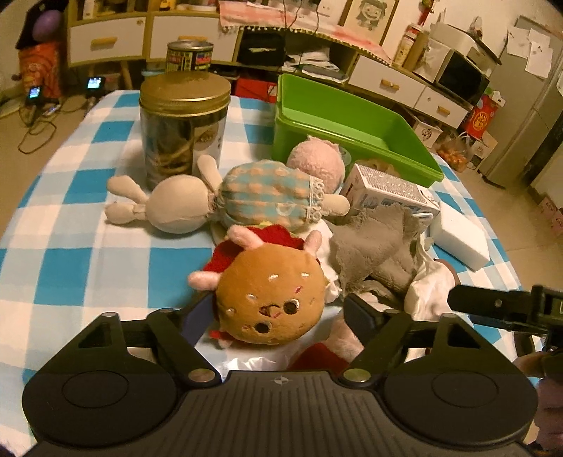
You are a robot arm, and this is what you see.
- Would you say the point at (387, 337) or the point at (387, 50) is farther from the camera?
- the point at (387, 50)
- Of the point at (405, 135) and the point at (143, 248), which is a longer way from the camera?
- the point at (405, 135)
- Is it the case that the point at (305, 23) is closer to the camera than the point at (244, 211)? Reply YES or NO.
- NO
- Can you tell how far the point at (449, 285) is from the camera? Give it in cm. A rough figure will do.
- 19 centimeters
